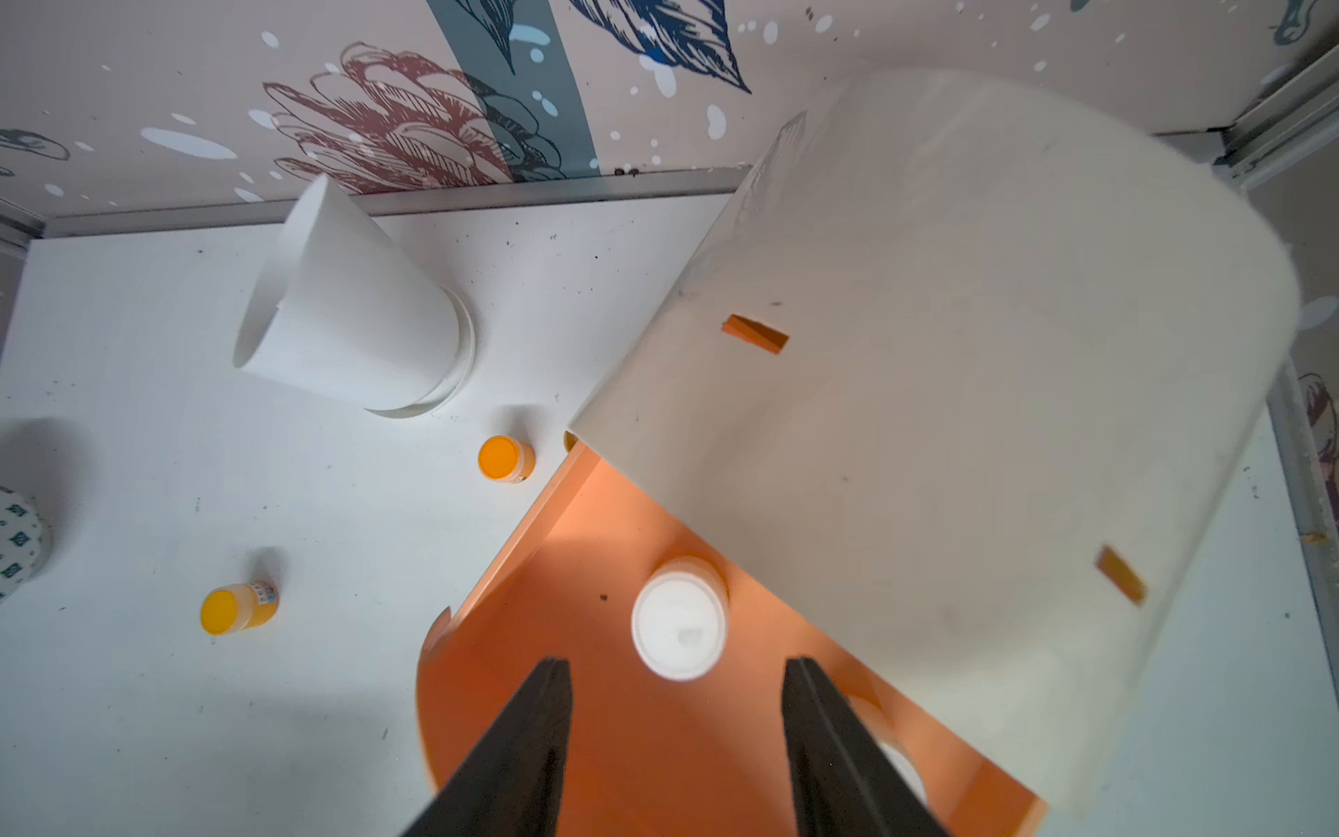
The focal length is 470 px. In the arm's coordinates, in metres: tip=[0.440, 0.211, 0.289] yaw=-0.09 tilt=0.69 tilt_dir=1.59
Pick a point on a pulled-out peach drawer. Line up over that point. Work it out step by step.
Pulled-out peach drawer: pixel (676, 751)
Spot straight below the gripper: (690, 619)
Offset right in the image ~ -0.007 m
Offset up in the image ~ -0.051 m
Image right, in the arm's axes = (cos(yaw), sin(yaw)) = (cos(-0.09), sin(-0.09)) = (0.996, -0.090)
Image up, in the arm's axes = (-sin(yaw), cos(yaw)) = (0.090, 0.996)
Move = offset right * image right + offset up * image up = -0.007 * (0.996, -0.090) + (-0.051) * (0.090, 0.996) = (-0.012, -0.050) m
Target = tip + move = (0.440, 0.211) + (-0.012, -0.050) = (0.428, 0.161) m
Length of the move = sqrt((-0.012)**2 + (-0.050)**2) = 0.051 m
Lined up to begin with (within 0.02 m)? 0.051 >= 0.02, so no
